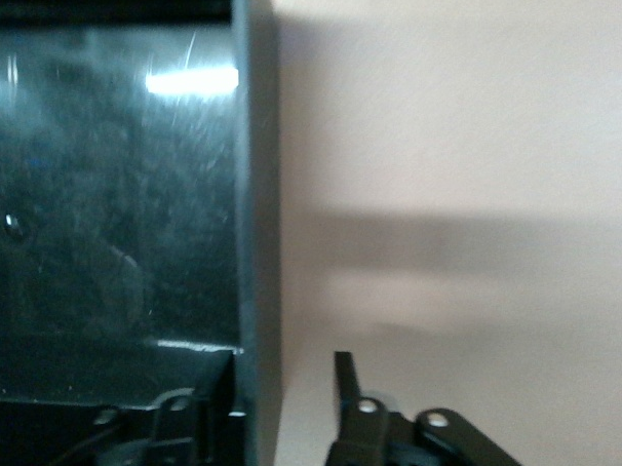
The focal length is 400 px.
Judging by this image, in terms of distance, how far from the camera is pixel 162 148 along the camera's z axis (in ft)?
0.669

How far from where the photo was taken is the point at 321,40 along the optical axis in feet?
0.626

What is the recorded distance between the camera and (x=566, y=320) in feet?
0.683

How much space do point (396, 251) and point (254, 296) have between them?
10.3 cm

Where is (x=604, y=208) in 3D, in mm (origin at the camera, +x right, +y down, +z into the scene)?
(146, -12, 196)

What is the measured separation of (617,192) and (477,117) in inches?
3.11

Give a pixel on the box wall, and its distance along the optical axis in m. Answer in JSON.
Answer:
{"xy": [257, 239], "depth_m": 0.133}

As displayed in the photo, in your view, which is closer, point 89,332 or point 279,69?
point 279,69

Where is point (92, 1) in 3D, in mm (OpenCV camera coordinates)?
(-102, -108, 184)

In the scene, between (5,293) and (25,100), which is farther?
(5,293)

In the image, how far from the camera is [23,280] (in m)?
0.223

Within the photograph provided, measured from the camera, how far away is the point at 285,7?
189 millimetres

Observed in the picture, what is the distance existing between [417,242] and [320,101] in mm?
87

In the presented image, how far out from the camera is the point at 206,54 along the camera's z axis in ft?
0.636

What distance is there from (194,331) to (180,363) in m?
0.021

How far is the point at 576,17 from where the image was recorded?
0.593 feet

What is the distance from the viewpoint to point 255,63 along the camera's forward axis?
0.404 ft
